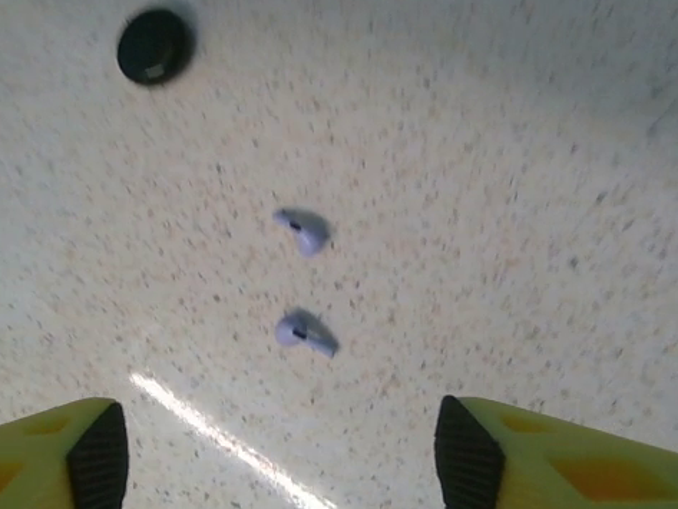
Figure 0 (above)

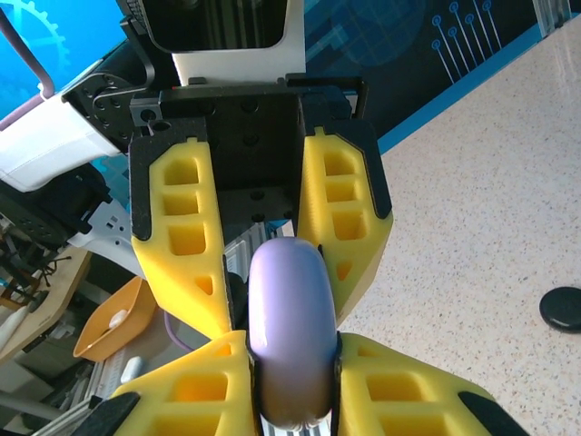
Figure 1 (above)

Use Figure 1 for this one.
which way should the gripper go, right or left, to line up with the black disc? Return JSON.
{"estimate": "right"}
